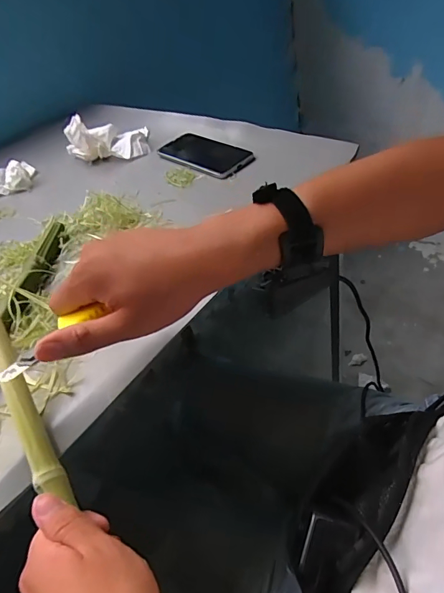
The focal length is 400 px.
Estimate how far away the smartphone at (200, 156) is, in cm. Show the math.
Edges: (165, 144), (244, 167)
Actual size parallel to the image plane ≈ 13.1 cm
Size in the image = sqrt((244 - 165)^2 + (167 - 144)^2) = 82 px
Depth = focal length * actual size / size in the image = 400 * 13.1 / 82 = 63.9 cm
